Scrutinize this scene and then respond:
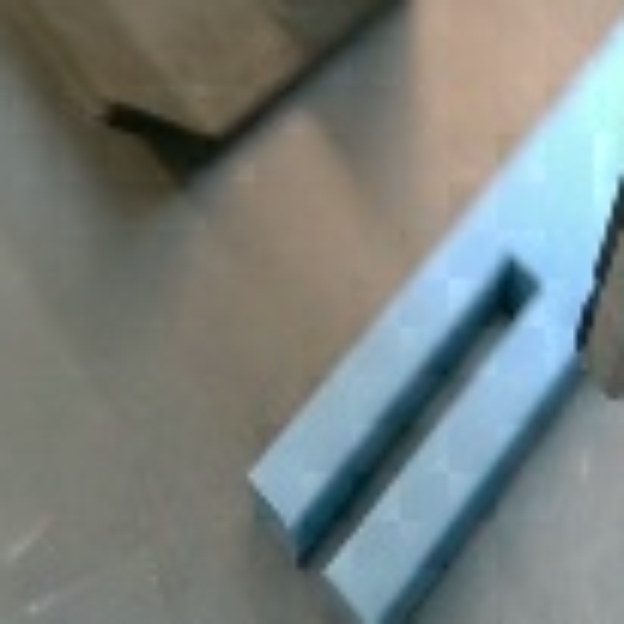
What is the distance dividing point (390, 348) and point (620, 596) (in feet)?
0.218

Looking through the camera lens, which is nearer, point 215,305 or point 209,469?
point 209,469

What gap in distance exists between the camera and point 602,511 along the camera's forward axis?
0.219 metres

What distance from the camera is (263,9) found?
0.288m

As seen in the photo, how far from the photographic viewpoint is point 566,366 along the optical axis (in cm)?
21.9

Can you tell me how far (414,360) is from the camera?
222mm

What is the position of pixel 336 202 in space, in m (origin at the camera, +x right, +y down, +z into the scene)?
(0.007, -0.023, 0.263)

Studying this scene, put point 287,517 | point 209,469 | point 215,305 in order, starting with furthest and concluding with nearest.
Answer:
point 215,305 > point 209,469 > point 287,517

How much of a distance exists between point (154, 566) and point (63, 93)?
12.2 cm

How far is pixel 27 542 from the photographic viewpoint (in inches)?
8.94

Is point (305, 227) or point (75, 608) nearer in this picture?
point (75, 608)

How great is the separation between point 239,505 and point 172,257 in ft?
0.197

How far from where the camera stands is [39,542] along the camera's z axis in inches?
8.93

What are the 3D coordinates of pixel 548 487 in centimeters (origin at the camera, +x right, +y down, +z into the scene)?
(5.6, 3.1, 22.3)

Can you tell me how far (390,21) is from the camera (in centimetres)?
29.2

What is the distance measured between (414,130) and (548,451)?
0.083 m

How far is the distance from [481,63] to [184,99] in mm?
88

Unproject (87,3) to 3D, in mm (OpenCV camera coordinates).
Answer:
(-67, -69, 282)

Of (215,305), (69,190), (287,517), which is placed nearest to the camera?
(287,517)

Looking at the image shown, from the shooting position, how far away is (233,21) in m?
0.287

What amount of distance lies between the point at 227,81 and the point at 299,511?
0.359 ft

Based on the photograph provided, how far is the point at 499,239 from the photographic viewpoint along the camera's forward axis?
23.4 cm

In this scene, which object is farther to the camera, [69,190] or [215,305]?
[69,190]
